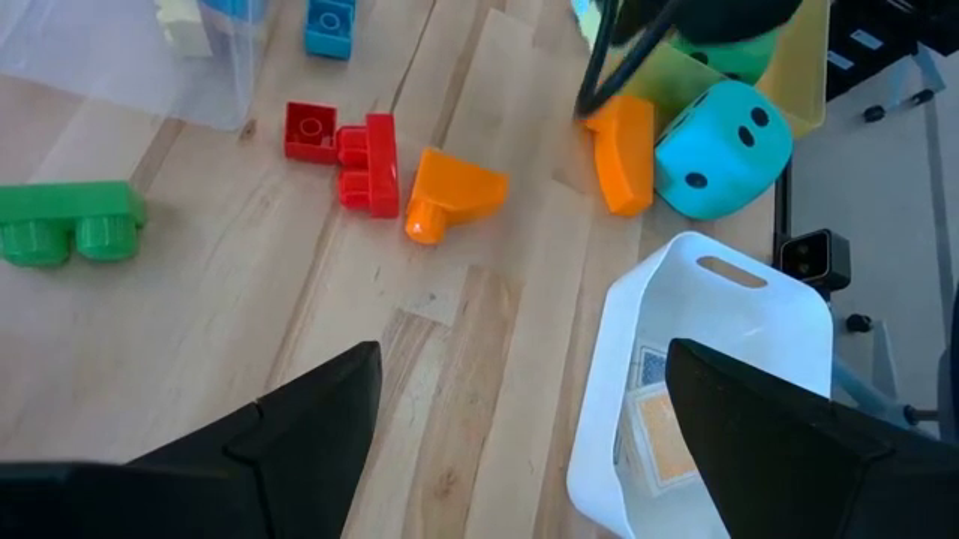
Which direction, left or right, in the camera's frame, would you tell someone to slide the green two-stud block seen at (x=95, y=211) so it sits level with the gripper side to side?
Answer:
right
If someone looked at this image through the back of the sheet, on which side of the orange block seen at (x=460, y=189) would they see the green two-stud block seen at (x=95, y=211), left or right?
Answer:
right
